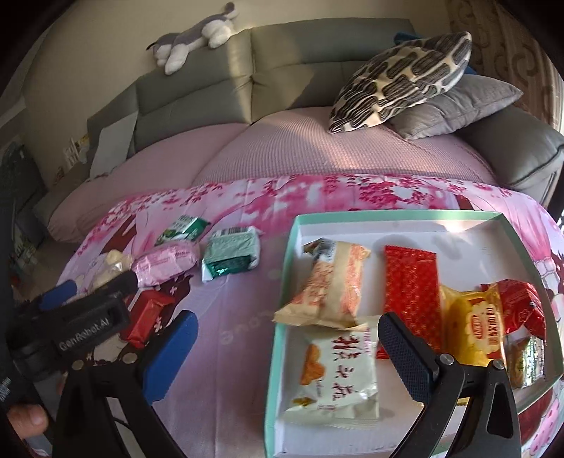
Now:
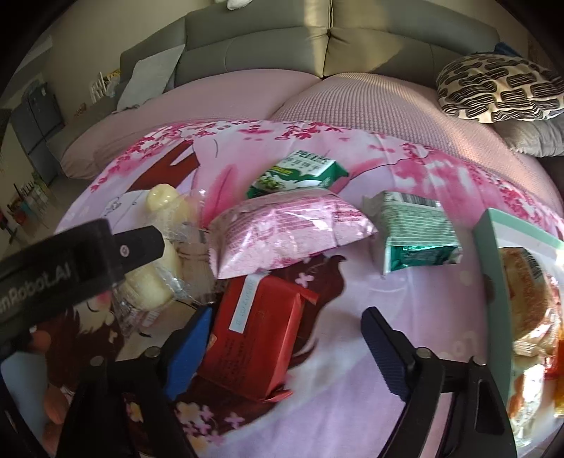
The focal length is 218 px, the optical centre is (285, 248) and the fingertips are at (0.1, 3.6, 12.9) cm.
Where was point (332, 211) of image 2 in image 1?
[174, 253]
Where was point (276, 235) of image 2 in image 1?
[150, 268]
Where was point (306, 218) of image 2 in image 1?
[161, 258]
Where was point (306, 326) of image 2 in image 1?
[169, 314]
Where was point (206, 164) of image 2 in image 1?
[139, 232]
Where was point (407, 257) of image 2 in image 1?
[216, 268]
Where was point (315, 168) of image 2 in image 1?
[183, 227]
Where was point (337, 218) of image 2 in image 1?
[176, 256]
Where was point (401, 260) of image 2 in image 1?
[216, 271]
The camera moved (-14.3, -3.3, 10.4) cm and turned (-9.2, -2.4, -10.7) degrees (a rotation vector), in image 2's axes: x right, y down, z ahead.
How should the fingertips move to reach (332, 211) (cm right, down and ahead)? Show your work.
Match in image 1: (174, 253)
Lens distortion: too large to triangulate
Depth ≈ 12.4 cm
Right of the camera = (x − centre x) × depth / focal length = (332 − 285) × 12.4 / 218 = 2.7 cm
Down from the camera = (y − centre y) × depth / focal length = (211 − 248) × 12.4 / 218 = -2.1 cm
From the fingertips = (right, down, depth) − fingertips = (2.7, -2.1, 12.4) − (0.1, 3.6, 12.9) = (2.6, -5.7, -0.5) cm
Would closing now pinch that exact spot? no
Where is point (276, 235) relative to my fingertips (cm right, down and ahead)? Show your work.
Match in image 1: (150, 268)
Lens distortion: too large to triangulate
Depth ≈ 11.9 cm
Right of the camera = (x − centre x) × depth / focal length = (276 − 285) × 11.9 / 218 = -0.5 cm
Down from the camera = (y − centre y) × depth / focal length = (235 − 248) × 11.9 / 218 = -0.7 cm
From the fingertips = (right, down, depth) − fingertips = (-0.5, -0.7, 11.9) − (0.1, 3.6, 12.9) = (-0.6, -4.3, -1.0) cm
Would closing now pinch that exact spot? no
